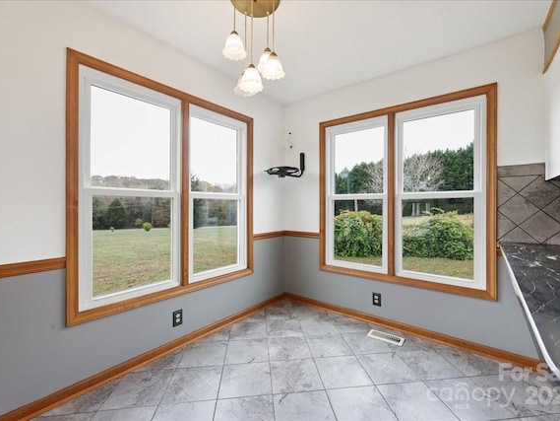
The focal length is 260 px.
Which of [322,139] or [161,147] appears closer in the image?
[161,147]

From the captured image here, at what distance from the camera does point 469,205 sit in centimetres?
227

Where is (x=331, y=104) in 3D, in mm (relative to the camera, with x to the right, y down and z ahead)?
(613, -1268, 3050)

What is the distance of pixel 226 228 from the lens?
9.40 ft

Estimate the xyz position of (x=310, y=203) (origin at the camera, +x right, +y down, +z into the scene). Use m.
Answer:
(0.39, -0.09, 3.24)

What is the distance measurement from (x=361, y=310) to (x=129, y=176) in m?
2.61

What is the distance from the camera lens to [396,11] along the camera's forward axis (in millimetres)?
1773

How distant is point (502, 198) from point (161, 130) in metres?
2.92

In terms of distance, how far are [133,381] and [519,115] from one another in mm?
3535

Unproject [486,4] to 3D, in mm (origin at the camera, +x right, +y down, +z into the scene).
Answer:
(1396, -1388, 1702)

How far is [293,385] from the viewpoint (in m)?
1.79

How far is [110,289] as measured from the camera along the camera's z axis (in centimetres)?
195

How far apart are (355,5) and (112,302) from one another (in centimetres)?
271

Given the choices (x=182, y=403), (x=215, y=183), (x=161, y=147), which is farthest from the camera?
(x=215, y=183)

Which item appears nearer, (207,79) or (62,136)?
(62,136)

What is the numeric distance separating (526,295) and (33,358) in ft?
8.36

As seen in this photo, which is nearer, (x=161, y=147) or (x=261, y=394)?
(x=261, y=394)

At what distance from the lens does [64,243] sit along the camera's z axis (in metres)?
1.69

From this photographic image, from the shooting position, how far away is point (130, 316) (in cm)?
199

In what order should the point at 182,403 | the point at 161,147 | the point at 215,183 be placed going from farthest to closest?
the point at 215,183
the point at 161,147
the point at 182,403

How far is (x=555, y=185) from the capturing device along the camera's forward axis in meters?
1.88

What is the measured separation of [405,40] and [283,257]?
2.65 meters

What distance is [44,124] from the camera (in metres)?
1.61
